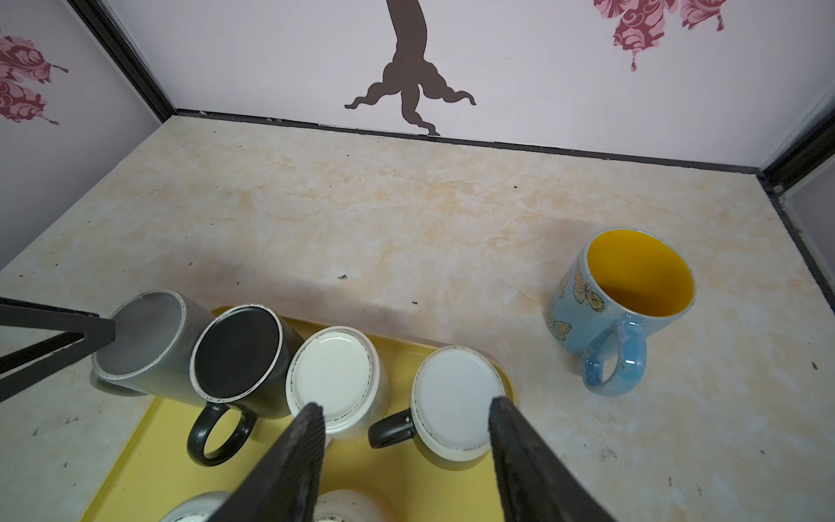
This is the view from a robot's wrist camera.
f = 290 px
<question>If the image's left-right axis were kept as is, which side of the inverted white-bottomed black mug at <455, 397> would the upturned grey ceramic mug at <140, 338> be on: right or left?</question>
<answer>Left.</answer>
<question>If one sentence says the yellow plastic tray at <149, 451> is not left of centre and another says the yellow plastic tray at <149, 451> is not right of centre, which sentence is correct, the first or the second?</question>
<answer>The second.</answer>
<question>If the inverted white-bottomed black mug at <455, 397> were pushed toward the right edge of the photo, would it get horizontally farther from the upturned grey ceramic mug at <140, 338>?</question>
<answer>Yes.</answer>
